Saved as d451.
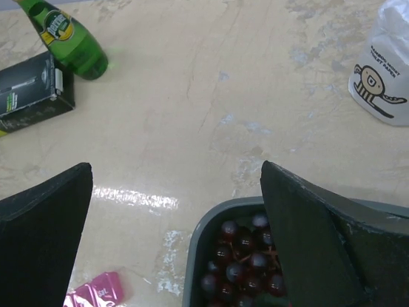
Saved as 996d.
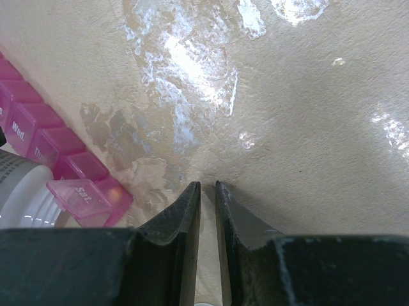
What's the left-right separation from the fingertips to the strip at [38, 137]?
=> Left by 123 millimetres.
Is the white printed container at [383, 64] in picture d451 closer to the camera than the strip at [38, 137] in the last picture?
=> No.
